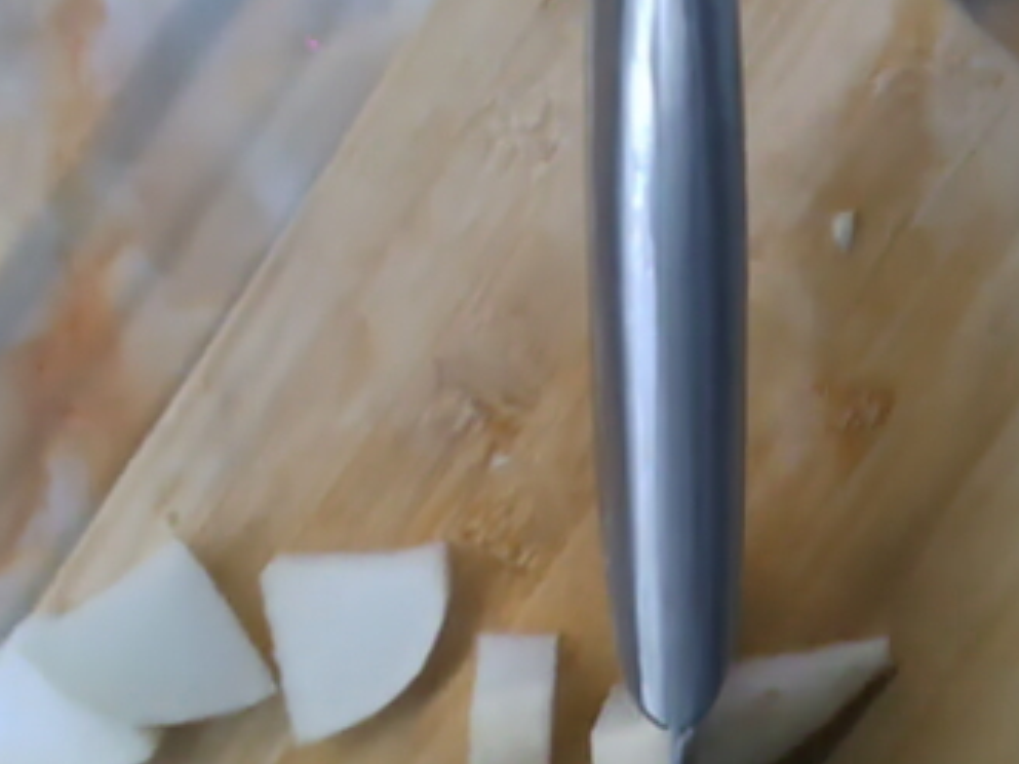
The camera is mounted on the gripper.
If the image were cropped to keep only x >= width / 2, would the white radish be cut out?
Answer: yes
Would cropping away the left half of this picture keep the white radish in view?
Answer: no
